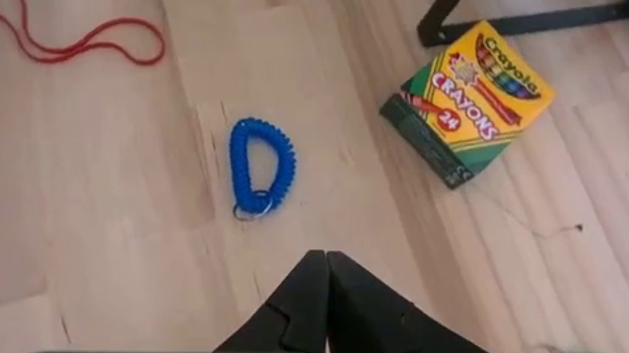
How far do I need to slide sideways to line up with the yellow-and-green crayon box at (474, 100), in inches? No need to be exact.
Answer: right 4
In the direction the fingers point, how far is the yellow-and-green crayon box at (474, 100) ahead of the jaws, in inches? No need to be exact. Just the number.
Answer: 7
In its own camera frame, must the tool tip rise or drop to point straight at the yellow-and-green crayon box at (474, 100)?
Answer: up
